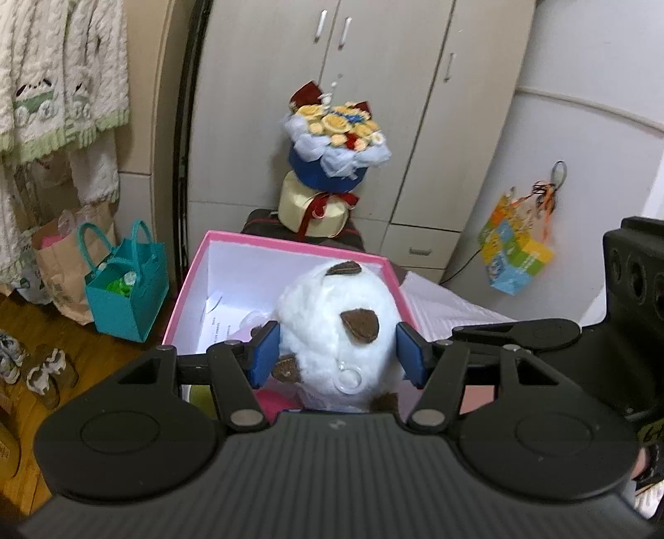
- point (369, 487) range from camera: 3.9 cm
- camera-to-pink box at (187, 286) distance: 23.5 cm
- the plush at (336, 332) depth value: 13.6 cm
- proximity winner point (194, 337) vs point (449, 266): point (194, 337)
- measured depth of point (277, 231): 83.2 cm
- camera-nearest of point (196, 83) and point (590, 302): point (590, 302)
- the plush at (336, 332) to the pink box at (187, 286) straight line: 15.9 cm
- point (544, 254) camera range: 70.9 cm
